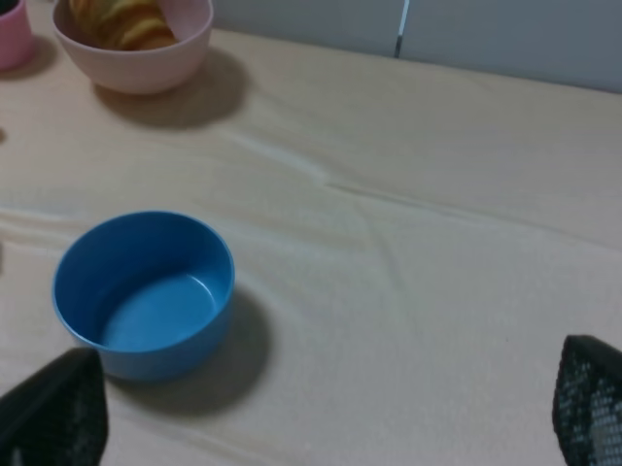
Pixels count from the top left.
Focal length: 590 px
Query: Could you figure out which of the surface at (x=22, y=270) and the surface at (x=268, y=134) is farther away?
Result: the surface at (x=268, y=134)
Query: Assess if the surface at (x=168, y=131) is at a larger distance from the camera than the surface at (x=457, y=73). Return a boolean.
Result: false
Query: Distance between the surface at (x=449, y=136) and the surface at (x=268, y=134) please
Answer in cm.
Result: 18.0 cm
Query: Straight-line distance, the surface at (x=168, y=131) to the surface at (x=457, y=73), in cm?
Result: 32.5 cm
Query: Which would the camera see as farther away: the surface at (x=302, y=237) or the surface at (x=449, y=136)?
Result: the surface at (x=449, y=136)
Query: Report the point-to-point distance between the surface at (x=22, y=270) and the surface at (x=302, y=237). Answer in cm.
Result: 21.5 cm
